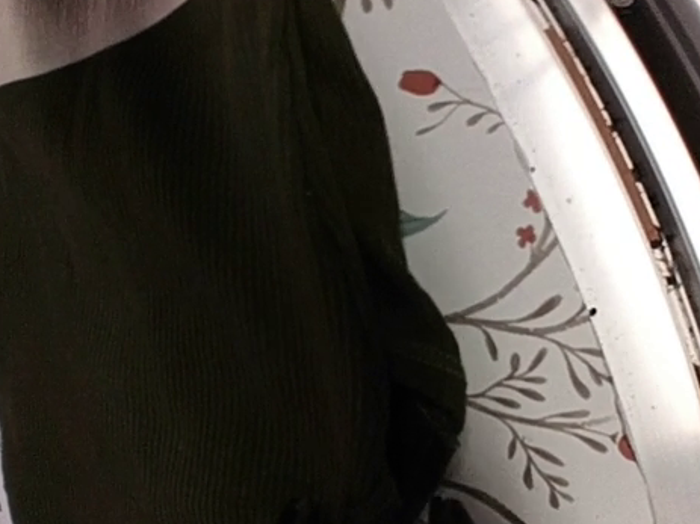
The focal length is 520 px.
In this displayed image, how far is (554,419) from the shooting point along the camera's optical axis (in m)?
0.093

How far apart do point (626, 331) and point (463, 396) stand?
0.036 metres

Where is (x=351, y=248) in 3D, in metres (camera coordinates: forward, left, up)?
(0.098, 0.000, 0.003)

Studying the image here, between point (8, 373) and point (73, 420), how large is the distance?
1.48 inches

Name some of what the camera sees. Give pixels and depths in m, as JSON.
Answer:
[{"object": "underwear", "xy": [180, 283], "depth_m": 0.111}]

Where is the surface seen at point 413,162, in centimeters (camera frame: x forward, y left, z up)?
(10.3, -1.3, 2.0)

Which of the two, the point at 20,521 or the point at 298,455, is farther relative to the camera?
the point at 20,521

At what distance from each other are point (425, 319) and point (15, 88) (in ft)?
0.435

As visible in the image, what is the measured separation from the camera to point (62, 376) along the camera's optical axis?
132 mm

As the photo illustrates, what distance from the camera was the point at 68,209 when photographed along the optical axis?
12.4cm

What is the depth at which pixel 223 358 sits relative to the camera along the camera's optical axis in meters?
0.109

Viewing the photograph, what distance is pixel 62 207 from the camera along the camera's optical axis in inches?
4.94

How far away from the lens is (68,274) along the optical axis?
0.128 meters

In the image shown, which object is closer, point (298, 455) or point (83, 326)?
point (298, 455)

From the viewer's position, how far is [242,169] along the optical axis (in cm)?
10.4

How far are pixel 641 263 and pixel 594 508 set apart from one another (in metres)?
0.053

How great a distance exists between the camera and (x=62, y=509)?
13.6 cm

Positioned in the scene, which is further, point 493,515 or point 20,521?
point 20,521
